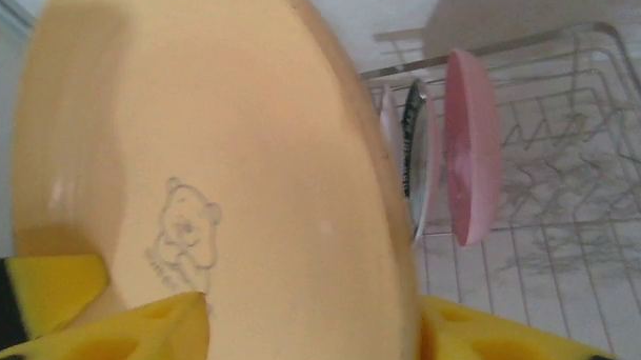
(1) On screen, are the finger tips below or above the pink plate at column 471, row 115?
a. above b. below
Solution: b.
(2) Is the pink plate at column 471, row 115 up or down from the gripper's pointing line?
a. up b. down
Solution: b.
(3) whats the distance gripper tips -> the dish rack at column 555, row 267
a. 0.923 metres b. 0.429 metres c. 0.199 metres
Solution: b.
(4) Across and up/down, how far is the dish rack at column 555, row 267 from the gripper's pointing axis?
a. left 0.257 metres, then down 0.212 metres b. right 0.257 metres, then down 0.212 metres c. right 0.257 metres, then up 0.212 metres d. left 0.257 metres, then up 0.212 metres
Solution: b.
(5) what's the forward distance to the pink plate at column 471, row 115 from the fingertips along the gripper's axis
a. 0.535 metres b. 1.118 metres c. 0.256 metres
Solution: c.
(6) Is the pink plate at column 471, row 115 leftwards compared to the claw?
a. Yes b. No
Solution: b.
